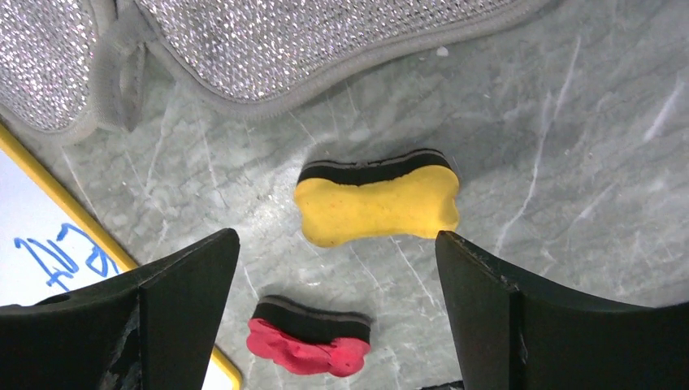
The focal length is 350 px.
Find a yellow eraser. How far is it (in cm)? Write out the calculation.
Pixel: (386, 197)
Edge pixels: (296, 204), (457, 191)
Apparent size = sqrt((457 - 296)^2 + (204 - 191)^2) = 162 px
Real size ≈ 7.1 cm
Depth = focal length * real size / apparent size = 350 * 7.1 / 162 = 15.3 cm
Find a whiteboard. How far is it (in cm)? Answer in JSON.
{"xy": [54, 260], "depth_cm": 20.9}
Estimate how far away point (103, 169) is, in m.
0.179
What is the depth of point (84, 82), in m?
0.131
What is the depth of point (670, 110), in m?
0.145
